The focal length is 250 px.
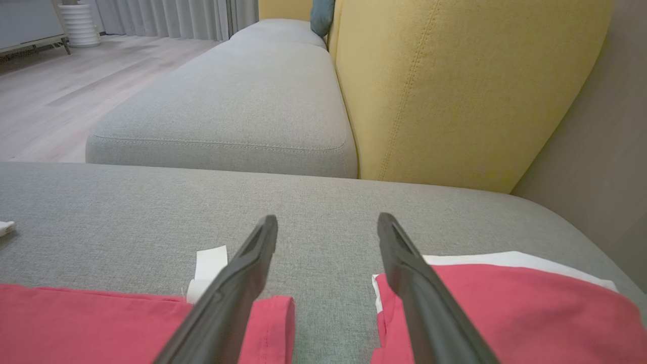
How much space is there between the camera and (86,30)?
2348 millimetres

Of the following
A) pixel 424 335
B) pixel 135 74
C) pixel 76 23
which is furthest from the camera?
pixel 76 23

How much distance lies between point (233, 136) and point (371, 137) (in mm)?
270

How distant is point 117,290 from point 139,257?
0.03m

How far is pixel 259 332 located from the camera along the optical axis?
0.527ft

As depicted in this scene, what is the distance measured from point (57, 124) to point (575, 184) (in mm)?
1916

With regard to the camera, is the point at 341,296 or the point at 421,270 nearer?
the point at 421,270

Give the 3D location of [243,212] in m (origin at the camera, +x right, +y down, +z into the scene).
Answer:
(-0.088, 0.011, 0.270)

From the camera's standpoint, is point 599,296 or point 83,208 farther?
point 83,208

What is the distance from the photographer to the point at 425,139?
41.6cm

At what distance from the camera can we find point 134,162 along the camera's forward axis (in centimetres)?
46.6

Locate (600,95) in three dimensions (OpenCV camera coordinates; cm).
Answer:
(42.7, -16.4, 36.0)

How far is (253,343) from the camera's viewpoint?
0.518 feet

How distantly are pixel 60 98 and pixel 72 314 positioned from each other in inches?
77.17

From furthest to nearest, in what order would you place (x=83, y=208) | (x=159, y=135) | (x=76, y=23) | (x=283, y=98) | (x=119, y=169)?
(x=76, y=23), (x=283, y=98), (x=159, y=135), (x=119, y=169), (x=83, y=208)

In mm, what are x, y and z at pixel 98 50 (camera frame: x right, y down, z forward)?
(-2204, -1474, 2312)

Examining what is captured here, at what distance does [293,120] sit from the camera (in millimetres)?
531

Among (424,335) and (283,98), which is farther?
(283,98)

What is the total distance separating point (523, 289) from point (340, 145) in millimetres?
416

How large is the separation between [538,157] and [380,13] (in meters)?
0.41

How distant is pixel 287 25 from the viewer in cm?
180.8

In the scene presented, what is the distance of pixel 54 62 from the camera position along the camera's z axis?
76.21 inches

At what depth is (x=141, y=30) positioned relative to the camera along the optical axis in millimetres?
2975
